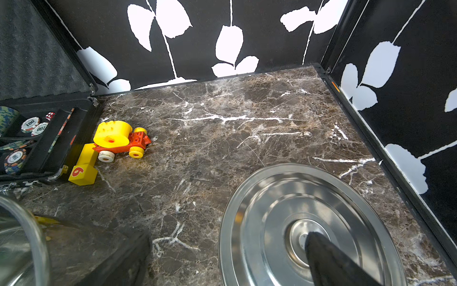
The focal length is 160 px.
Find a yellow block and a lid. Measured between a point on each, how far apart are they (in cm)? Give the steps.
Yellow block: pixel (113, 131), depth ≈ 30.6 cm
Lid: pixel (291, 200), depth ≈ 27.1 cm
Gap in the image plane ≈ 34.5 cm
Depth gap = 30.6 - 27.1 = 3.5 cm
Distance = √(gap in the image plane² + depth gap²) = √(34.5² + 3.5²) = 34.7 cm
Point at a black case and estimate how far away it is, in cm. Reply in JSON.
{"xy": [35, 37], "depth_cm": 32.0}
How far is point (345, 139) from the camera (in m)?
0.343
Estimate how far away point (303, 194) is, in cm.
28.5
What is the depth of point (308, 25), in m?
0.423
